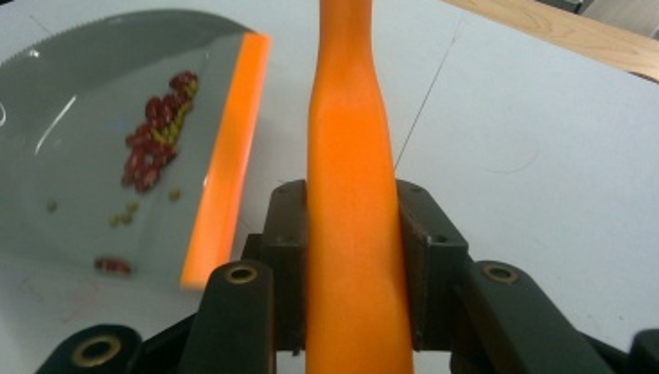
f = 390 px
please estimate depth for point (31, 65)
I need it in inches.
~8.7 inches.

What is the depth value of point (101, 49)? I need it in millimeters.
~237 millimeters.

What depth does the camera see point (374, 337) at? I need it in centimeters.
~7.7 centimeters.

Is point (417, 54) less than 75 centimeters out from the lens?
Yep.

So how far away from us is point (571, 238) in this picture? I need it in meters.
~0.227 meters.

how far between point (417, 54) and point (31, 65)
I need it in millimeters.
~279 millimeters.

